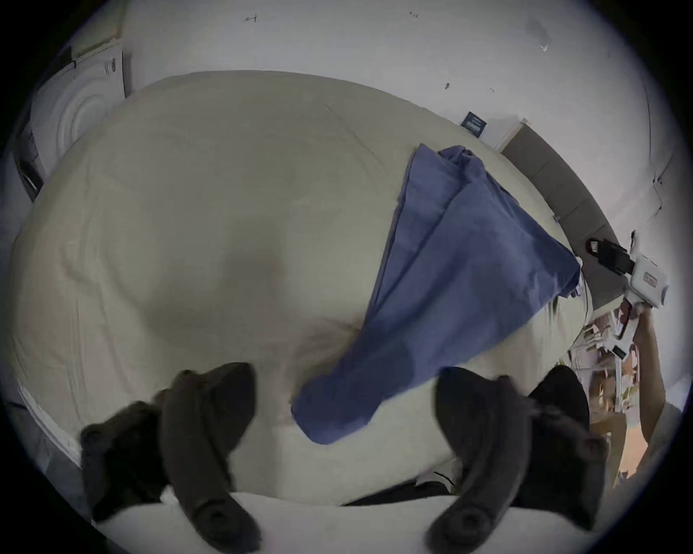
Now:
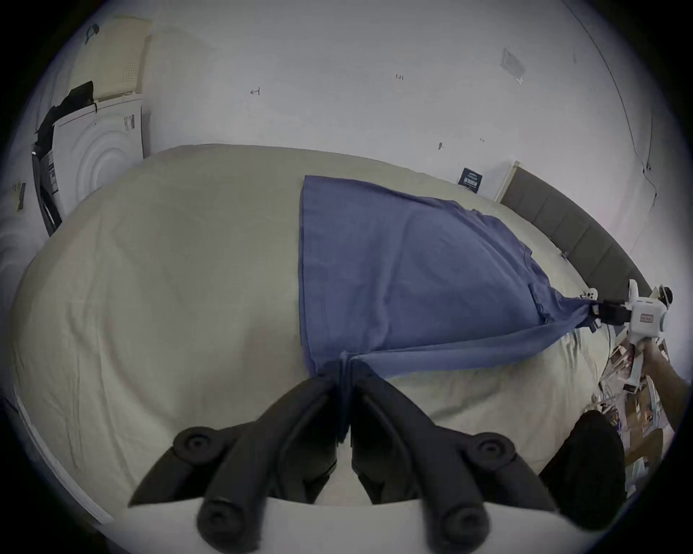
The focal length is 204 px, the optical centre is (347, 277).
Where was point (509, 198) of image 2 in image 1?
[510, 151]
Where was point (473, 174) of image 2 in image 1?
[477, 119]
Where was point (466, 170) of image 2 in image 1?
[470, 114]
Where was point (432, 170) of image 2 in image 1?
[436, 108]
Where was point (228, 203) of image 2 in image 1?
[229, 121]
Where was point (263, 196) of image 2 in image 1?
[266, 114]
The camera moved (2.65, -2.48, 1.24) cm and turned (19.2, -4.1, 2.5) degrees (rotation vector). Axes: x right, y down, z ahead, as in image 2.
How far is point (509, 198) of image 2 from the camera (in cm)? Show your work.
Match in image 1: (510, 151)
Lens distortion: too large to triangulate
Depth by eye ≈ 99.8 cm
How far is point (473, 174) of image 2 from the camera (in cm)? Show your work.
Match in image 1: (477, 119)
Lens distortion: too large to triangulate
Depth by eye ≈ 103.0 cm
